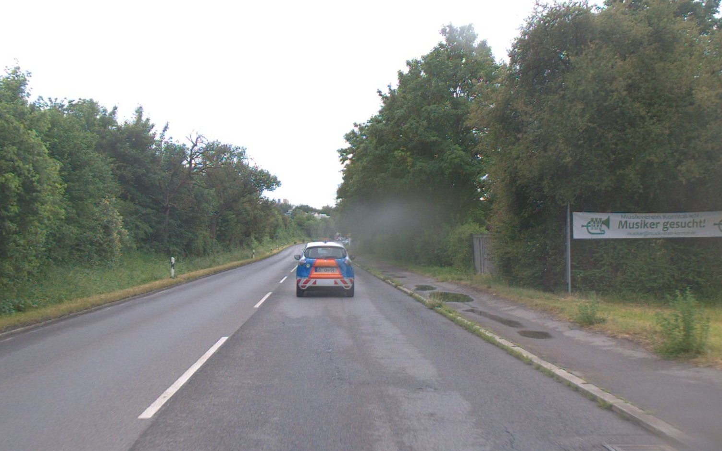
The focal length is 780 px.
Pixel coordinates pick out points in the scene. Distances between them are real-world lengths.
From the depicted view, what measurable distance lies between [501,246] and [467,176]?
2509 cm

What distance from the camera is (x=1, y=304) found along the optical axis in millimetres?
18897

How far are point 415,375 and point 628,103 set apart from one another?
12739 millimetres

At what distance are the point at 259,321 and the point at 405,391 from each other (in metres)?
8.04

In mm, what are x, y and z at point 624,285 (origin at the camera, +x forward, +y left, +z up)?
(21532, -7242, -1565)

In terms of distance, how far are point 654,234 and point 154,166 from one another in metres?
35.6

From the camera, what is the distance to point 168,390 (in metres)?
8.32

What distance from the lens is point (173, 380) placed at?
29.3 feet

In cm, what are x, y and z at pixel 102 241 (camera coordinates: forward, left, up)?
(3709, 1247, -75)

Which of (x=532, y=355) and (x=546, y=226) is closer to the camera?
(x=532, y=355)

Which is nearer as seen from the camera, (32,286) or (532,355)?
(532,355)

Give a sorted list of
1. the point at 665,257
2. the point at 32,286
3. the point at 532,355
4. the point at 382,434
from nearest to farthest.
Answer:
the point at 382,434, the point at 532,355, the point at 665,257, the point at 32,286

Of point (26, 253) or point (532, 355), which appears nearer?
point (532, 355)

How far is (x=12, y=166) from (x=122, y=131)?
3104 centimetres

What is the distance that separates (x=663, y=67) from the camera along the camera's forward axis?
19779mm

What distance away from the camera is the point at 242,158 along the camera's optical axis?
72918mm

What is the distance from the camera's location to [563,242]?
70.8ft

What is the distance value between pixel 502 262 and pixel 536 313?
8.80 metres

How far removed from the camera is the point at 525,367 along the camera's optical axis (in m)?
10.2

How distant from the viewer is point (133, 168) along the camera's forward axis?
4812 centimetres

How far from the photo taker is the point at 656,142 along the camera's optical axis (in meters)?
20.3

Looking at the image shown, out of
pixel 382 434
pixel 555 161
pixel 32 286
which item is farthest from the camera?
pixel 32 286

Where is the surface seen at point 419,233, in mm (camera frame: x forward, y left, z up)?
(50291, -3784, -518)
